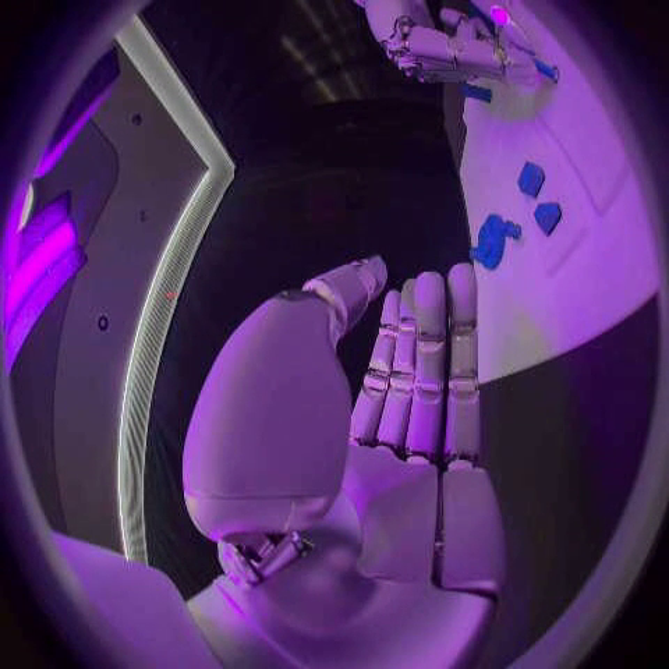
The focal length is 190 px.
1. Taking 60 centimetres as the threshold, is pixel (181, 239) beyond it from the camera? Answer yes or no.
Yes.
2. What depth does the camera see pixel (197, 240) at? Round it.
141 centimetres.
3. Tell me the distance from the viewpoint to pixel (468, 180). Round it.
26 centimetres.
4. Depth estimate for pixel (296, 197), please. Round it.
116 centimetres.
5. I'd like the distance from the camera to pixel (289, 201). Round it.
117 centimetres.
6. Is pixel (344, 181) less than 200 centimetres away from where the picture was taken? Answer yes or no.
Yes.
